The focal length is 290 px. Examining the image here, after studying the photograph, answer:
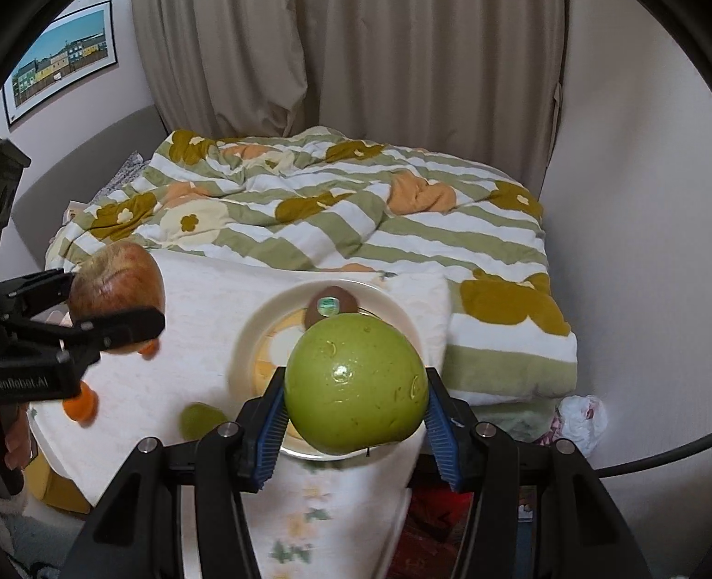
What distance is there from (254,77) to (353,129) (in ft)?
1.874

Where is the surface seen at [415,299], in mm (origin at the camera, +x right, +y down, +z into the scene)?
(73, 12, 341)

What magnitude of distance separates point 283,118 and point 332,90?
285mm

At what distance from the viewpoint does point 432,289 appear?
1.130 feet

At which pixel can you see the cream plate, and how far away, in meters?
(248,339), 0.287 meters

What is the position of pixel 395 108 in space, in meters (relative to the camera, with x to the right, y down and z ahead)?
(0.181, -0.837, 1.114)

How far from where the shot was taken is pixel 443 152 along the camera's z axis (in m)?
1.201

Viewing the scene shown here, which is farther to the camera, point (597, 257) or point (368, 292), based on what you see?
point (597, 257)

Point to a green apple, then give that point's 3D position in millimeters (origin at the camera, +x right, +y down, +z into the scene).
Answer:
(356, 381), at (0, 29, 86)

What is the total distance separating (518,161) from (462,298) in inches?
40.79

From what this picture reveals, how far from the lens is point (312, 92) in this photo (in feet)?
3.622

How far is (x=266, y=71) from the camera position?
96.5cm

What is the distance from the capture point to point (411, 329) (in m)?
0.284

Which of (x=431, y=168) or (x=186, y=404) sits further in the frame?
(x=431, y=168)

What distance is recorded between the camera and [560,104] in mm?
710

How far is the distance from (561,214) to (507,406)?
78.1cm

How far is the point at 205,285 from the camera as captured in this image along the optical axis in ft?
1.232

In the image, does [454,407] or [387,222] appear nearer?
[454,407]

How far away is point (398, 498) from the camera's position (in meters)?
0.190

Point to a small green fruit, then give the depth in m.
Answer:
[199,420], 0.204 m
